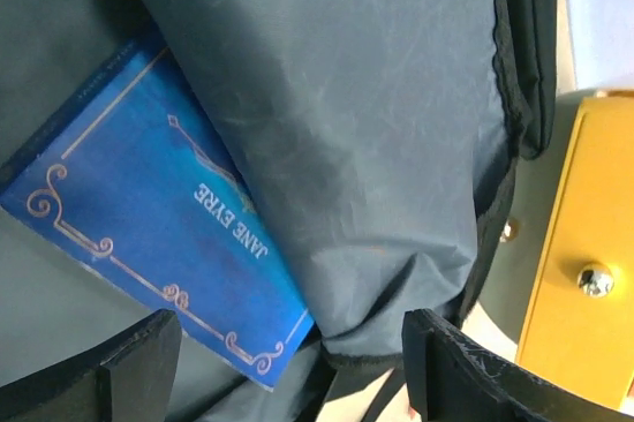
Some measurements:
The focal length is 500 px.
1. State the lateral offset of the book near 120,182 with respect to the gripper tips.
With respect to the gripper tips, the lateral displacement of the book near 120,182 is 6.1 centimeters left.
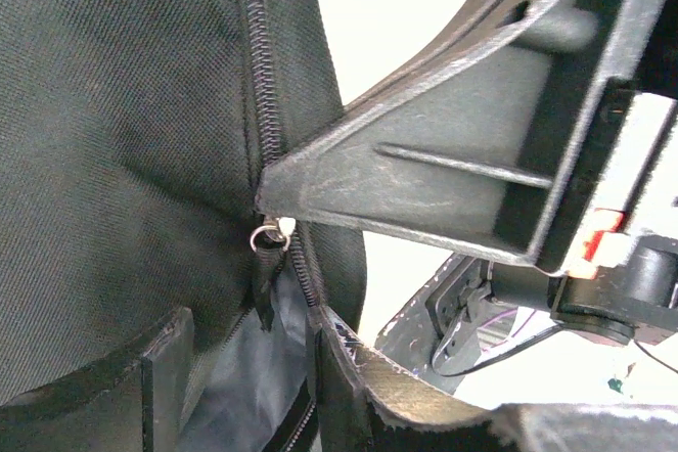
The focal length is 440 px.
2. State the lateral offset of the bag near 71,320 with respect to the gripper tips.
With respect to the gripper tips, the lateral displacement of the bag near 71,320 is 6.4 centimeters left.
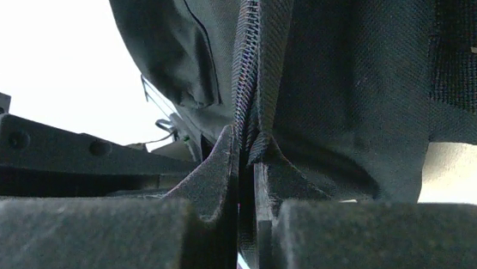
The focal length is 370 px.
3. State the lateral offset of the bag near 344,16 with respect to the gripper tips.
With respect to the gripper tips, the lateral displacement of the bag near 344,16 is 3.6 centimeters right.
